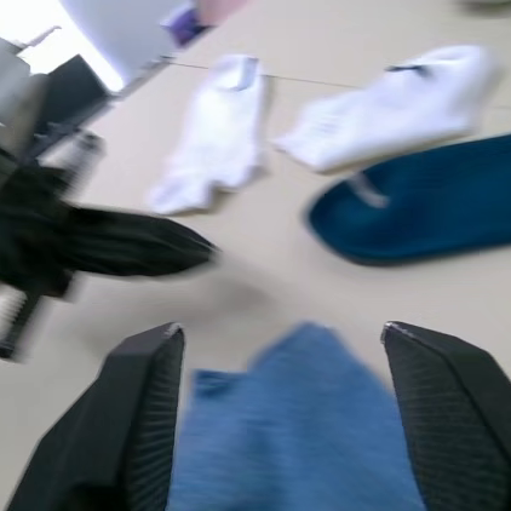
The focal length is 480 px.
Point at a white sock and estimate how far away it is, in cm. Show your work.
Location: (425, 102)
Edge pixels: (279, 148), (495, 76)
Span in the image = sqrt((495 - 279)^2 + (148 - 76)^2) = 228 px
Actual span: about 14.9 cm
Distance from the camera = focal length * actual span / span in the image = 480 * 14.9 / 228 = 31.4 cm
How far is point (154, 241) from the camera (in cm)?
21.8
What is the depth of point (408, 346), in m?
0.091
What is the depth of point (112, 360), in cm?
7.6
